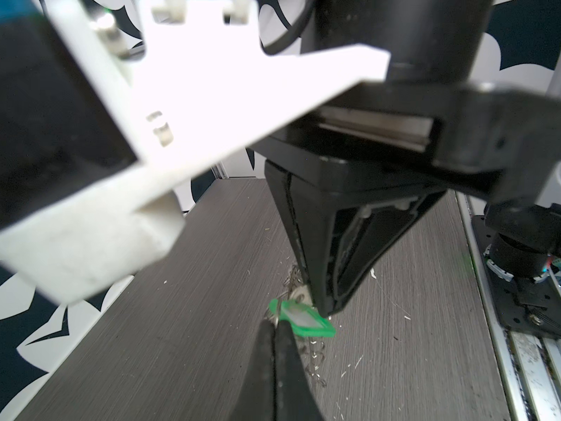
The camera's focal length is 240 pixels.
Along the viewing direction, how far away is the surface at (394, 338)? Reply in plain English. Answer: The z-distance from the camera to the surface at (394, 338) is 356mm.
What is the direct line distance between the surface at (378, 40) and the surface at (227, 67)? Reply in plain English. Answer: A string stretched from the surface at (378, 40) to the surface at (227, 67) would measure 41mm.
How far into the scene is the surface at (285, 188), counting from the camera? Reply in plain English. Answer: The surface at (285, 188) lies at roughly 92mm from the camera.
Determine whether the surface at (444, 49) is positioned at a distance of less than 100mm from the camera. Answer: Yes
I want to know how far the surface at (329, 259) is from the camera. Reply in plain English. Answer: From the viewpoint of this photo, the surface at (329, 259) is 95mm away.
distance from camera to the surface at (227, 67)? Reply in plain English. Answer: The photo places the surface at (227, 67) at a depth of 53mm.
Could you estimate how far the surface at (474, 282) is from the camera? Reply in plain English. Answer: From where the picture was taken, the surface at (474, 282) is about 384mm away.
